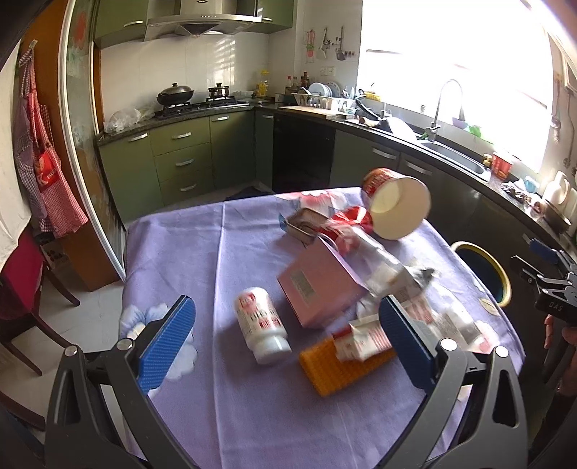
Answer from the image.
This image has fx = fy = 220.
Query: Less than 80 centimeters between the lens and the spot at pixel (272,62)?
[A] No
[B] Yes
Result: [A]
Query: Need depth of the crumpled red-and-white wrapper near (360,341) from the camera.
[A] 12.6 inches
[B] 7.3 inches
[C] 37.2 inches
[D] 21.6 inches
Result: [B]
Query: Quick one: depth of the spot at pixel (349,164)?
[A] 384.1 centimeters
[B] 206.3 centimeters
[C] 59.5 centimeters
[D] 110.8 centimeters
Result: [D]
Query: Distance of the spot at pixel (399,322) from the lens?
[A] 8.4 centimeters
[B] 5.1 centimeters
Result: [A]
